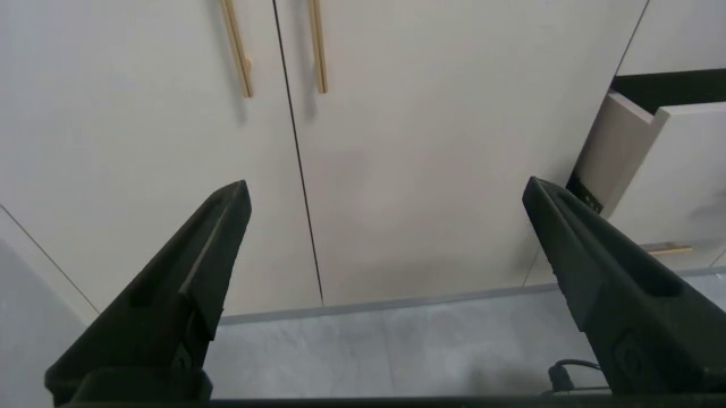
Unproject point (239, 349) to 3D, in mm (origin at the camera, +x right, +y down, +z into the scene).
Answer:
(-245, 283, 753)

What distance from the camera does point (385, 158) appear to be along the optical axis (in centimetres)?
47.3

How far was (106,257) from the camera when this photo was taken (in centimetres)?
54.1

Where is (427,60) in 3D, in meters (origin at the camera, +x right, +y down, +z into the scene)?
(0.070, -0.158, 0.390)

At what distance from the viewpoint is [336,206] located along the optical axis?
1.710ft

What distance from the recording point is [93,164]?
1.417 feet

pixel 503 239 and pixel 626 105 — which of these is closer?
pixel 626 105

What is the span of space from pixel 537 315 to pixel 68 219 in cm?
86.7

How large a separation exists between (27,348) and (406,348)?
24.61 inches

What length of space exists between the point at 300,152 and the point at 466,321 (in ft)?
1.819

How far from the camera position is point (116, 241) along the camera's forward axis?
1.709 ft

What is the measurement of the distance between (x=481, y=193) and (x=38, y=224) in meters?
0.606

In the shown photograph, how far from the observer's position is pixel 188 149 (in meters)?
0.429

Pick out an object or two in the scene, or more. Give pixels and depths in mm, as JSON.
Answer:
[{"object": "pulled-out drawer", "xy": [669, 159], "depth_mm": 418}, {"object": "cabinet doors", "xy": [340, 170], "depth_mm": 477}]

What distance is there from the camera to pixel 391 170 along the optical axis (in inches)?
19.21

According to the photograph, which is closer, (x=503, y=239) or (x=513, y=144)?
(x=513, y=144)

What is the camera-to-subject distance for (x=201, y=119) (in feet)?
1.328

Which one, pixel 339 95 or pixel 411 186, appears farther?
pixel 411 186
